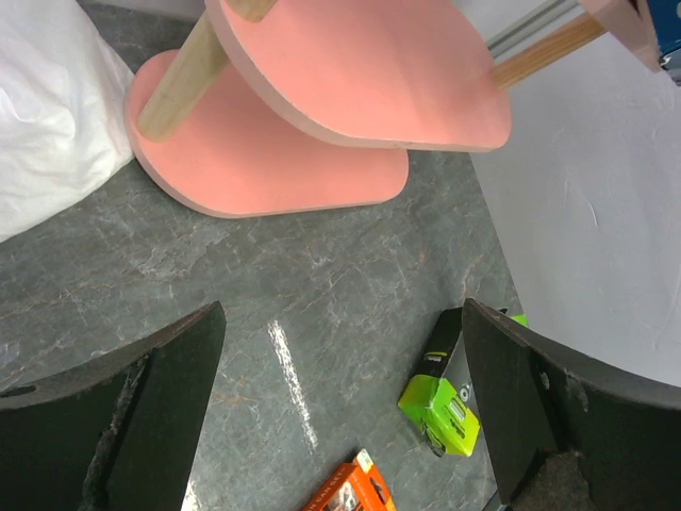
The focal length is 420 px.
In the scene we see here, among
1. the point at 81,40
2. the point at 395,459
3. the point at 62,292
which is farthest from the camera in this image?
the point at 395,459

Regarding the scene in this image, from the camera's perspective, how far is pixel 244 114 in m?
0.445

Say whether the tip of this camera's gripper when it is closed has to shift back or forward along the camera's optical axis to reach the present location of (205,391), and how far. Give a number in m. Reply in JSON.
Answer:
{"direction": "back", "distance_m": 0.020}

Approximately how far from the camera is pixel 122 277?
35.1 centimetres

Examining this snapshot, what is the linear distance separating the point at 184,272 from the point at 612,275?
717mm

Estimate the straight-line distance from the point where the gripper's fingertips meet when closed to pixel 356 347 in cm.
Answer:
37.0

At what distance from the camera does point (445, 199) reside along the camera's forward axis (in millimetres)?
731

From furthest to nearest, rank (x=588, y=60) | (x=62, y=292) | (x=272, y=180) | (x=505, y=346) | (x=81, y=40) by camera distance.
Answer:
1. (x=588, y=60)
2. (x=272, y=180)
3. (x=81, y=40)
4. (x=62, y=292)
5. (x=505, y=346)

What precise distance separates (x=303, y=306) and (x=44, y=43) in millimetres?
331

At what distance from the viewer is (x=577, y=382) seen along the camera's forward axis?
0.244 ft

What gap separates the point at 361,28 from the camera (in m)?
0.335

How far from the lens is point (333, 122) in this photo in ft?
0.931

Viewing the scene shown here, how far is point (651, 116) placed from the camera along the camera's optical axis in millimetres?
659

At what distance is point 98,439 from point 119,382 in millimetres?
11

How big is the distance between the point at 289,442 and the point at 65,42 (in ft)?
1.356

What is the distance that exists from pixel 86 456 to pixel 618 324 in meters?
0.867

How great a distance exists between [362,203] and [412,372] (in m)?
0.235

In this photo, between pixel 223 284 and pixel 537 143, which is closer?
pixel 223 284

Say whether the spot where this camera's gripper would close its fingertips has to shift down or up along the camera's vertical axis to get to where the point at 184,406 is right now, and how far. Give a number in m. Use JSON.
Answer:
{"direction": "down", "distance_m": 0.022}

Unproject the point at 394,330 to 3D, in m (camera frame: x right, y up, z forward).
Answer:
(0.064, -0.098, 0.561)

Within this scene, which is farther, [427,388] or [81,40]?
[427,388]

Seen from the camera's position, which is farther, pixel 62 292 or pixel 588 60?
pixel 588 60

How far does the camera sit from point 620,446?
62mm

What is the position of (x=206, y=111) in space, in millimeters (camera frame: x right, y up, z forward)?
(-139, 146, 415)

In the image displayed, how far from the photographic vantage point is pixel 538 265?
32.15 inches

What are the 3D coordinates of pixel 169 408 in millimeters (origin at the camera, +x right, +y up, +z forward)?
(-44, -38, 103)

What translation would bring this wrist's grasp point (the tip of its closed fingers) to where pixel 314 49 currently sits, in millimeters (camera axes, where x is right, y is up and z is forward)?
(-21, 164, 141)
